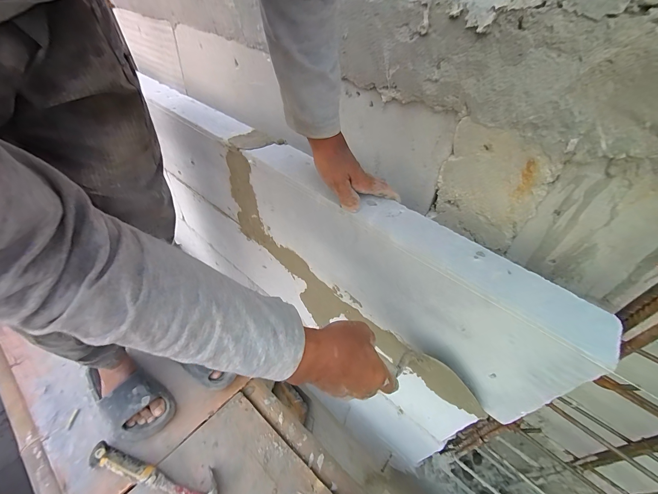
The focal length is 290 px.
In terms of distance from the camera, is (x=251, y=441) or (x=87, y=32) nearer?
(x=87, y=32)

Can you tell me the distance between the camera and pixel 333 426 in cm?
98.6

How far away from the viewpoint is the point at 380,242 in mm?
384

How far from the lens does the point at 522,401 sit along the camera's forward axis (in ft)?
1.148

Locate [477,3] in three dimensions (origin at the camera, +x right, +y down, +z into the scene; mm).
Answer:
(183, -299, 352)

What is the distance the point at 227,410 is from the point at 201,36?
3.125 ft

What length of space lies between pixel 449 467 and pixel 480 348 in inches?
19.62

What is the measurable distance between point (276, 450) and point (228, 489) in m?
0.109

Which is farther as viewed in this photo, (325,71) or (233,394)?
(233,394)

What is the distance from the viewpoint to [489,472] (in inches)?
27.77

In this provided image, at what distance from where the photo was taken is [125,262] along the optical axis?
0.192m

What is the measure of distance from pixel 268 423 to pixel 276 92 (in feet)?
2.531

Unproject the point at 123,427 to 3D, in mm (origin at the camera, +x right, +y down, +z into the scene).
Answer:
(-440, 386, 614)

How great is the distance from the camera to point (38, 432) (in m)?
0.617

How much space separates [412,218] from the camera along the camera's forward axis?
399mm

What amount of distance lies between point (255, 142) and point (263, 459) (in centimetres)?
65.5

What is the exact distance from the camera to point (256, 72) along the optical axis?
26.84 inches

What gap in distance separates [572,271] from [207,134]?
66.5cm

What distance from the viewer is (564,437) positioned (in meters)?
0.546

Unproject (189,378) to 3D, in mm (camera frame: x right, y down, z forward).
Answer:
(-360, 339, 741)

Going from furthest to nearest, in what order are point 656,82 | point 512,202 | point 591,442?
point 591,442
point 512,202
point 656,82

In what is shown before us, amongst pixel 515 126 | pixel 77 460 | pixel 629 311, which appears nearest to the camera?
pixel 629 311

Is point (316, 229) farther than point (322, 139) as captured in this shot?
Yes
